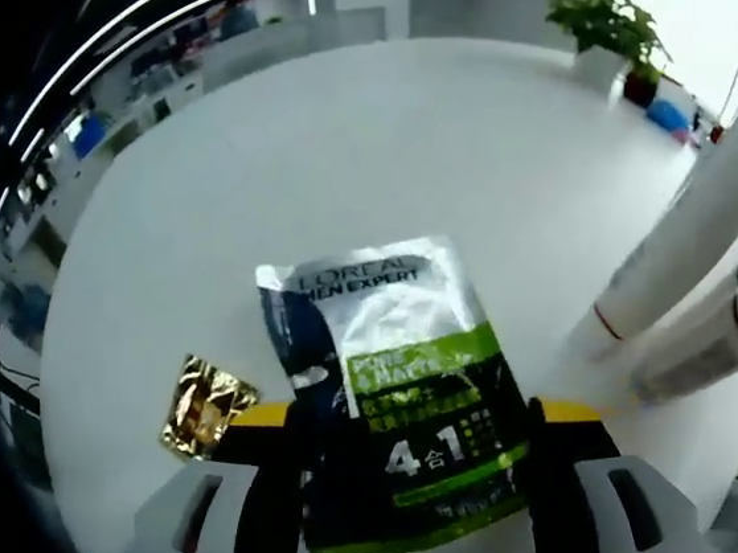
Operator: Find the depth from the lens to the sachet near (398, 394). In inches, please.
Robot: approximately 4.6 inches
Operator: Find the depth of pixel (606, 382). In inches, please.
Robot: approximately 4.0 inches
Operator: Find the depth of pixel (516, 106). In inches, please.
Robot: approximately 11.4 inches
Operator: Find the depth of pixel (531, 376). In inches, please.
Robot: approximately 4.4 inches
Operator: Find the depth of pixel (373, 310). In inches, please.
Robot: approximately 5.8 inches
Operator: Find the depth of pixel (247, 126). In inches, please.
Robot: approximately 13.1 inches
